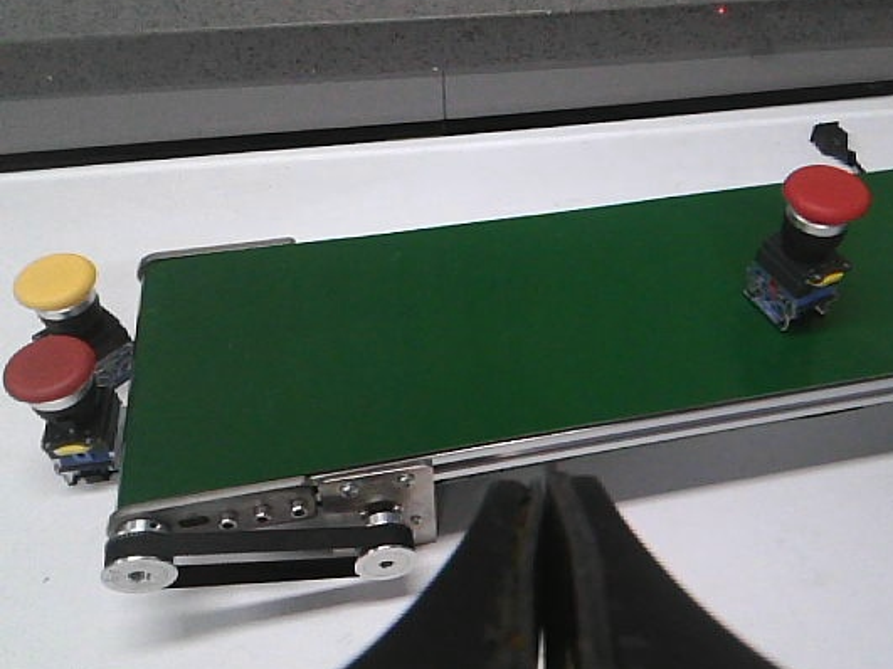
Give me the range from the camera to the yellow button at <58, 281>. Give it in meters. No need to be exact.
about 0.41 m
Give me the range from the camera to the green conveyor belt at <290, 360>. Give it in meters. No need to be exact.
about 0.39 m
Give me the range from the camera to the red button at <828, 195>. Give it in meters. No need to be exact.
about 0.37 m
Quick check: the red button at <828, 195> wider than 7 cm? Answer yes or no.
no
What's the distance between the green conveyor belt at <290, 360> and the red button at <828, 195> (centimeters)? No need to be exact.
about 26 cm
